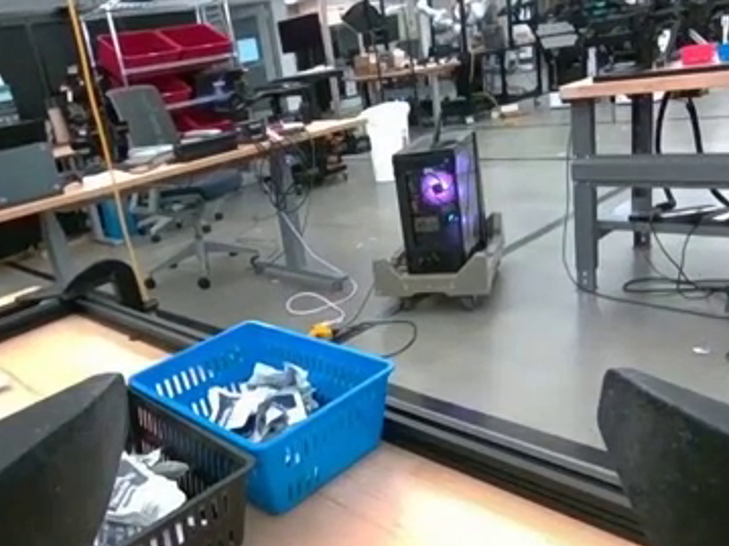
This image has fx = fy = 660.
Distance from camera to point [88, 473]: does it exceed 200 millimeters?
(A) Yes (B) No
B
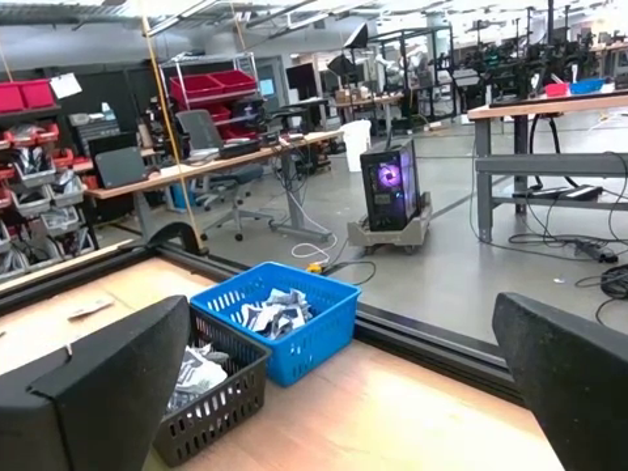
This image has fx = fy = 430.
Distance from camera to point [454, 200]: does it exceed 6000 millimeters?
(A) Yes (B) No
B
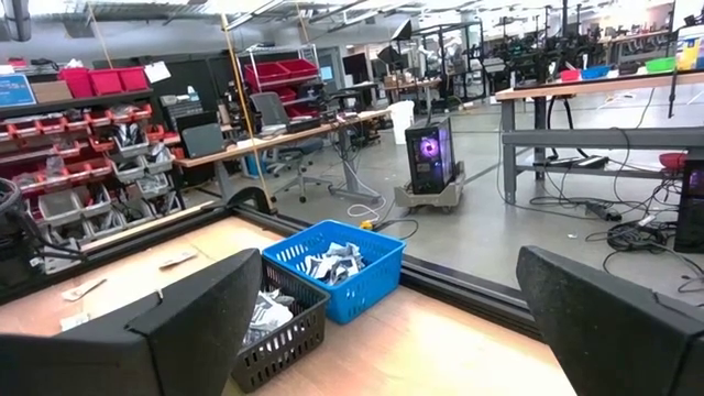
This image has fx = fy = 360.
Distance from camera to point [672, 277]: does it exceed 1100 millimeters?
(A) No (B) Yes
B
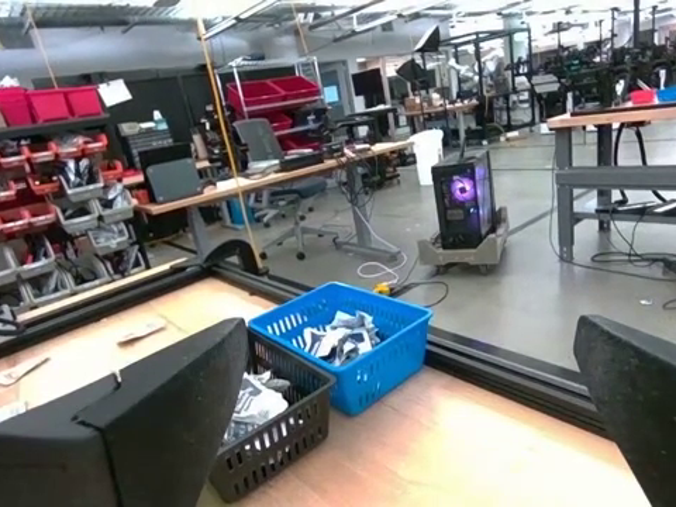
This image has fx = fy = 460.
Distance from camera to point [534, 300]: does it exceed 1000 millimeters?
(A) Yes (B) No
A
